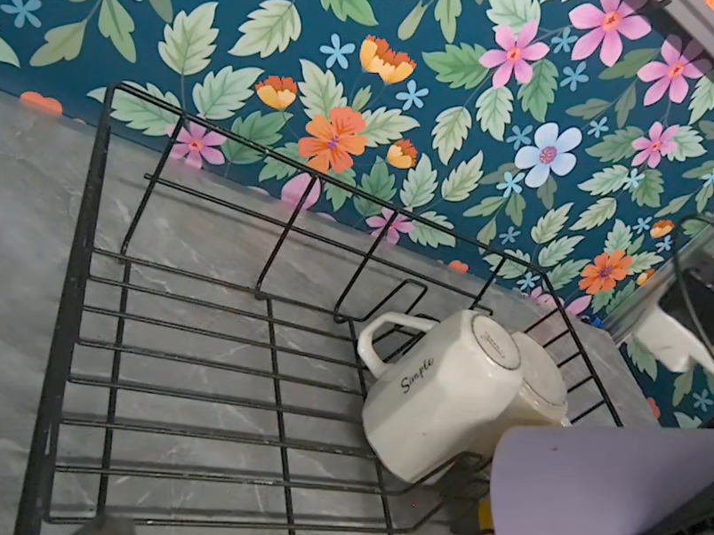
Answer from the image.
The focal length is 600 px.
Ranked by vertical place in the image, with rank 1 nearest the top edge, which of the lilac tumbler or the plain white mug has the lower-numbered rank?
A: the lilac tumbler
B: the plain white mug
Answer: B
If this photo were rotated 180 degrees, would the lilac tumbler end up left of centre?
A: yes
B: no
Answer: A
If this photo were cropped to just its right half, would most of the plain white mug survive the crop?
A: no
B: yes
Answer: B
